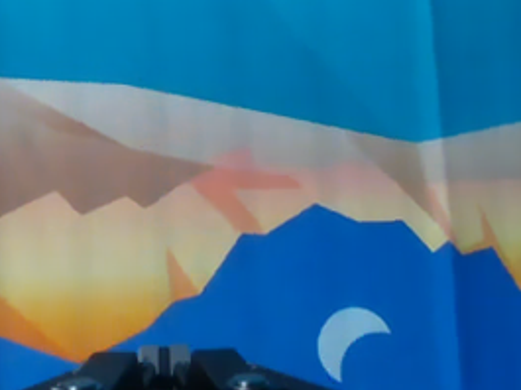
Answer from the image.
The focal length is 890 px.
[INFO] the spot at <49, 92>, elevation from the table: 0 mm.
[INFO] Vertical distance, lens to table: 434 mm.
